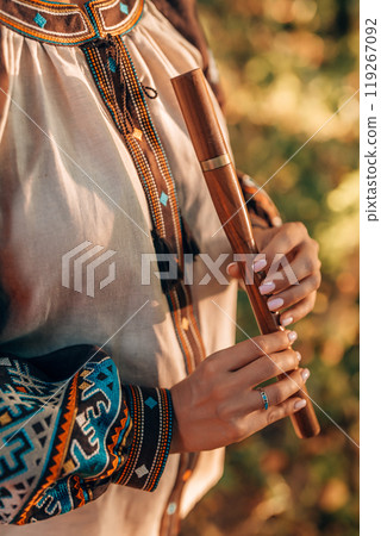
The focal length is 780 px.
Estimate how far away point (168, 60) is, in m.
0.921
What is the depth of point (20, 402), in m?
0.723
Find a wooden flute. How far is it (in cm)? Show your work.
Position in the image: (229, 205)
Endpoints: (186, 73), (307, 434)
Size in the image = √((307 - 186)² + (434 - 73)²) = 381 px
Physical size ≈ 40.0 cm
Distance from the camera = focal length · physical size / size in the image = 780 · 40.0 / 381 = 81.9 cm
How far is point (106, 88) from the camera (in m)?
0.825
